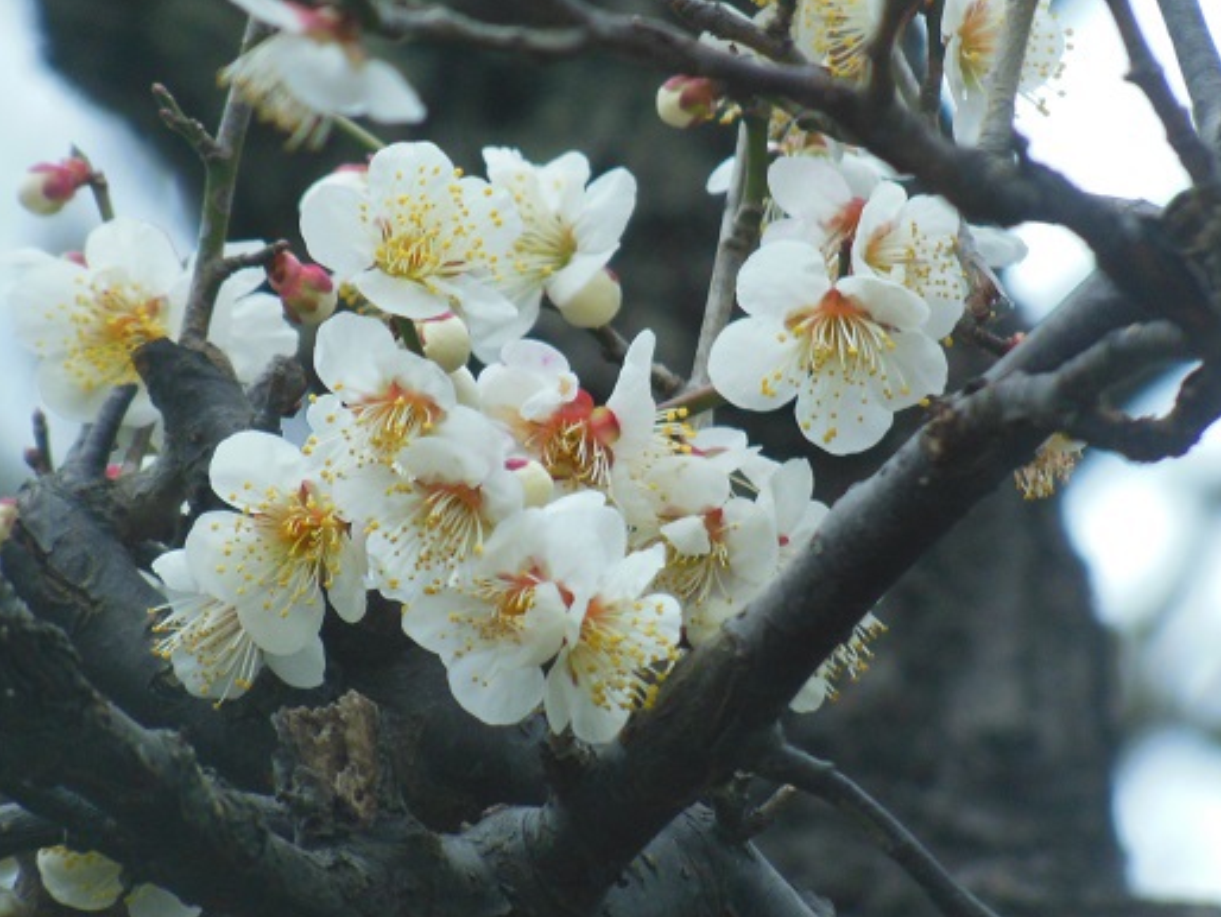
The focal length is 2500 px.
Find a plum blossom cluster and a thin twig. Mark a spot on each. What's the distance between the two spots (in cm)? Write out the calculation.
Plum blossom cluster: at (476, 464), depth ≈ 25.7 cm
Thin twig: at (735, 236), depth ≈ 29.1 cm
Offset across the image ≈ 3.9 cm
Depth offset = 29.1 − 25.7 = 3.4 cm
Distance = √(offset across the image² + depth offset²) = √(3.9² + 3.4²) = 5.2 cm
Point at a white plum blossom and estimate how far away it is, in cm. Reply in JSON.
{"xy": [127, 317], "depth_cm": 31.8}
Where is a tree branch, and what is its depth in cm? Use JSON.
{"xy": [1179, 15], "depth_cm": 28.8}
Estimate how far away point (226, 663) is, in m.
0.283
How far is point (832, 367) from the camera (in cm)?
27.9
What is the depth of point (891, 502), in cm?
23.7
